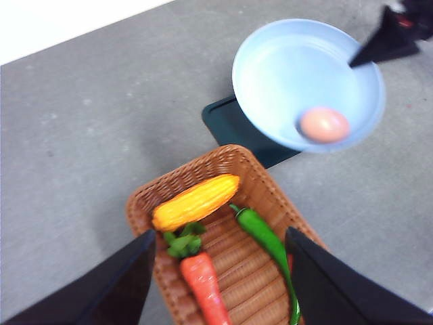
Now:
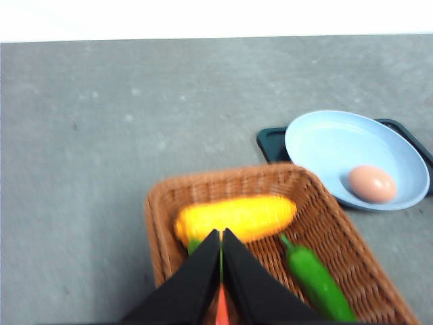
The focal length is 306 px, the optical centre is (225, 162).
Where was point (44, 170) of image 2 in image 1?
[42, 201]
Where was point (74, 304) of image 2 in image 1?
hidden
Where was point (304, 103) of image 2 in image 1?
hidden
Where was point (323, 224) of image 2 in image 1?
[258, 187]
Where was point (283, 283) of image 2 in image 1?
[238, 234]
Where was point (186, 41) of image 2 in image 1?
[115, 26]
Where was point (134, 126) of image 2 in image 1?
[98, 138]
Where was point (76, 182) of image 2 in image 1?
[70, 203]
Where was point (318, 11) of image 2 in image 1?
out of view
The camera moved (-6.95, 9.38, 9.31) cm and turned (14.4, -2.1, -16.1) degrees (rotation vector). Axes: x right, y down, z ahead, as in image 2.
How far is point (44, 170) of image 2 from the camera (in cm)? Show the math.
Same point in image 1: (42, 201)
Lens distortion: small
Without the rotation = (42, 201) rotated by (-14.4, 2.1, 16.1) degrees = (35, 227)
Parallax in y = 227 - 170 = 57 px
Pixels from centre = 227 - 162 = 65 px
Depth = (focal length * move down - pixels from centre * move ahead) / parallax = (306 * 9.38 - 65 * 9.31) / 57 = (2870.28 - 605.15) / 57 = 2265.13 / 57 = 39.7 cm
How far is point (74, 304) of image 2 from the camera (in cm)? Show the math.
Same point in image 1: hidden, so can't triangulate
Depth ~ 29.3 cm
